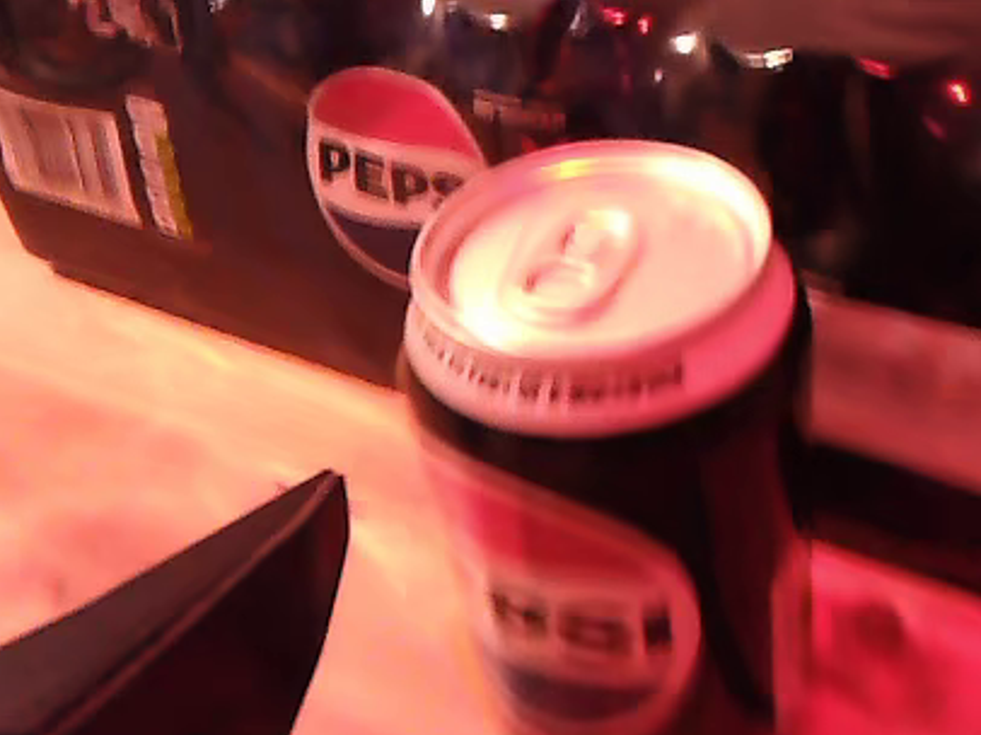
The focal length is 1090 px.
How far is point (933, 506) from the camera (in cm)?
23.1
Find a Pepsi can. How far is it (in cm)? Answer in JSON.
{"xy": [607, 334], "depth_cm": 14.8}
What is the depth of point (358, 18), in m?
0.252
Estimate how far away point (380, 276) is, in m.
0.285
